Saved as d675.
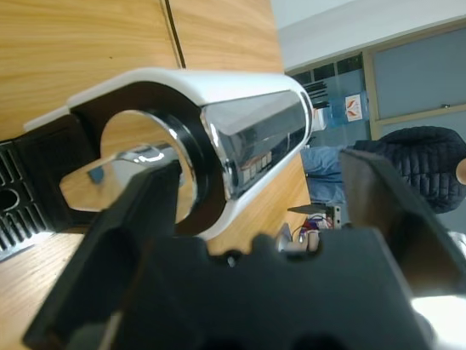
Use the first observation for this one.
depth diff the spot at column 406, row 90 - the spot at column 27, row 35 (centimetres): 164
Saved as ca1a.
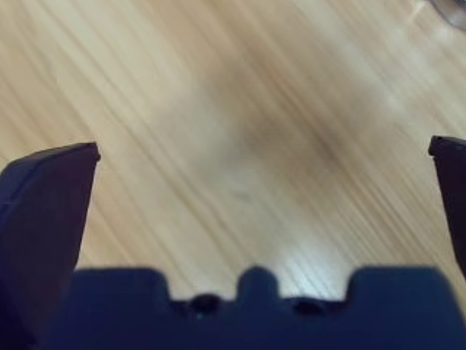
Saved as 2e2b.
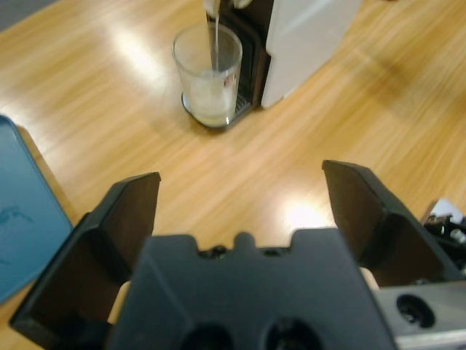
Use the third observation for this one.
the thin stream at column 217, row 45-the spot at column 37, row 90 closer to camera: thin stream at column 217, row 45
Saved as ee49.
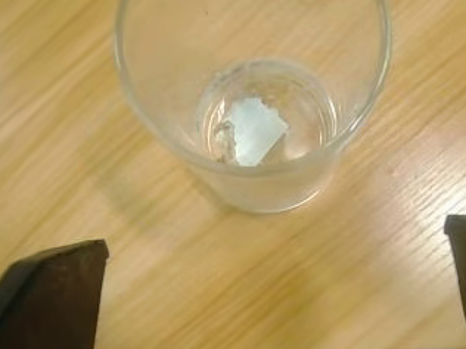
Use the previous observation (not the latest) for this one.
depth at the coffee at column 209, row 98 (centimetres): 25
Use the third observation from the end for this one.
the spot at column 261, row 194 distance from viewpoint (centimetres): 25
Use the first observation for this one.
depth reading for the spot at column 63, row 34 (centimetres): 27
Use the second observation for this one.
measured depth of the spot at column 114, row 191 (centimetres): 26
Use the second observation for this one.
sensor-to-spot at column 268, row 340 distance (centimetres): 5
